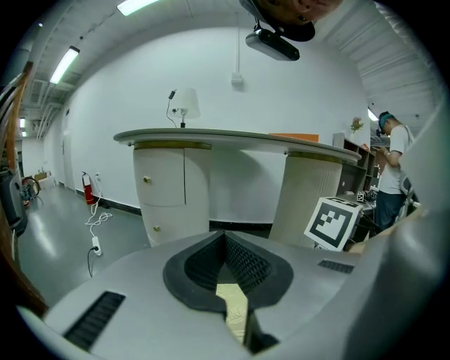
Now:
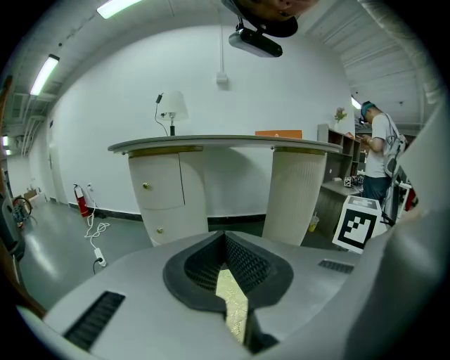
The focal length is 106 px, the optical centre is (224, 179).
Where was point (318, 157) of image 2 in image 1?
[335, 166]
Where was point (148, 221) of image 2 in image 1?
[146, 216]
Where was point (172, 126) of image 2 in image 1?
[183, 123]
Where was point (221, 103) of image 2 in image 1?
[235, 104]
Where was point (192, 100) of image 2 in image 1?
[205, 100]
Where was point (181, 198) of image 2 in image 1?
[182, 197]
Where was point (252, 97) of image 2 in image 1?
[267, 100]
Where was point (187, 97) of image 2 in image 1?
[200, 96]
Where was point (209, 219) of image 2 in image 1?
[211, 222]
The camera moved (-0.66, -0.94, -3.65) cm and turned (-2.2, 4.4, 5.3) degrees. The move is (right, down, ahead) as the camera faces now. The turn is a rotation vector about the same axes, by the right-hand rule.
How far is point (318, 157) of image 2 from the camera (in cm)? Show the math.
Match in image 1: (335, 166)
Lens distortion: too large to triangulate
Depth ≈ 38.3 cm
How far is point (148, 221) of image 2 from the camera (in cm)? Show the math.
Match in image 1: (146, 216)
Lens distortion: too large to triangulate
Depth ≈ 42.6 cm
